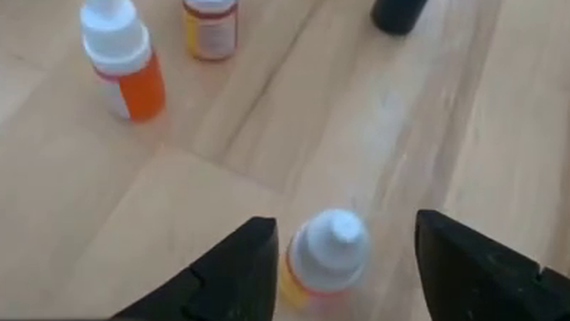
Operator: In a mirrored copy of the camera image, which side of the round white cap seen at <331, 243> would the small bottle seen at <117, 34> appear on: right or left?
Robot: right
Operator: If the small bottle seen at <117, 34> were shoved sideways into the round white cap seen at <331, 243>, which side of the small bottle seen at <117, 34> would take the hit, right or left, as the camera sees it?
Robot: right
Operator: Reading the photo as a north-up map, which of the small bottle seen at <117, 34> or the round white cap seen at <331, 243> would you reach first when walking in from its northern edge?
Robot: the small bottle
